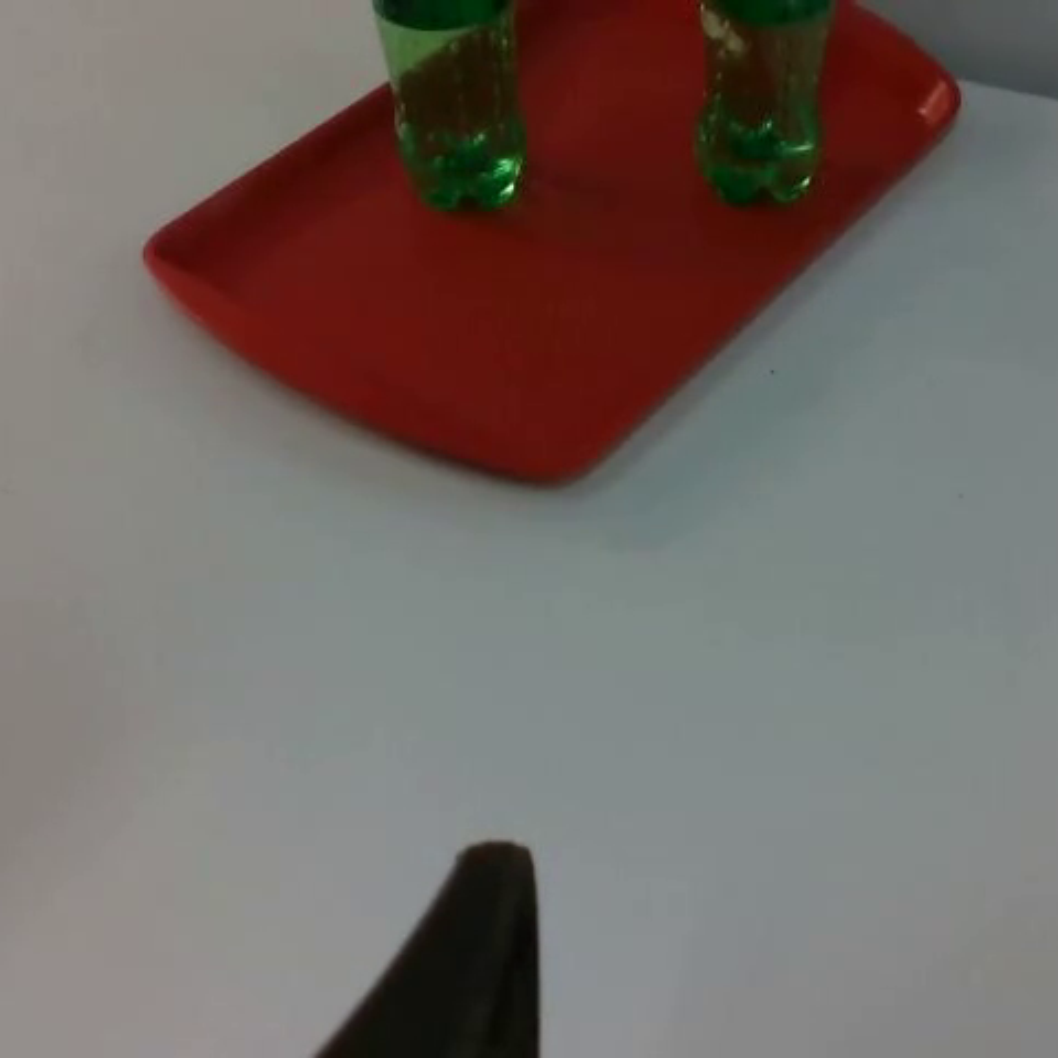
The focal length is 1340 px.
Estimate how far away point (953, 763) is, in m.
0.447
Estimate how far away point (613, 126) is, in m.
0.701
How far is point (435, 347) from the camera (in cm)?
59.4
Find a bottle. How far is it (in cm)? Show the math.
Location: (452, 67)
Edges: (396, 107), (517, 97)
Span in the image = sqrt((517 - 396)**2 + (107 - 97)**2) = 121 px
True span ~ 5.6 cm
Depth = focal length * true span / span in the image = 1340 * 5.6 / 121 = 62.0 cm
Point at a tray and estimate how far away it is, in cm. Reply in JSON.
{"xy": [512, 340], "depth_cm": 59.5}
